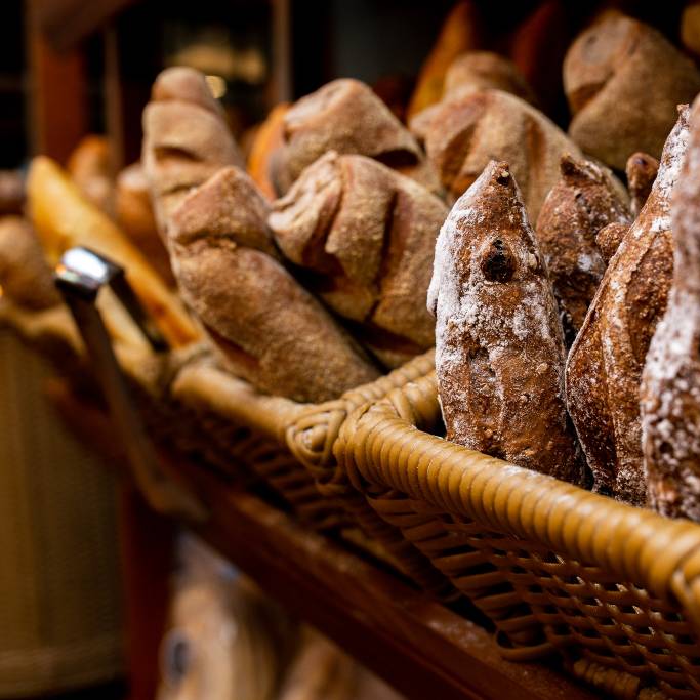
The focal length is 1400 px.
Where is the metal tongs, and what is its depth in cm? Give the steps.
Pixel: (112, 379)
Endpoints: (78, 247), (174, 516)
Apparent size = √((174 − 78)² + (516 − 247)²) = 286 px
True size ≈ 20.6 cm
Distance from the camera = focal length × true size / apparent size = 1400 × 20.6 / 286 = 100.8 cm
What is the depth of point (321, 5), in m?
1.31
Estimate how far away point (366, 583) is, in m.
0.89
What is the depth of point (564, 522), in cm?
58.1
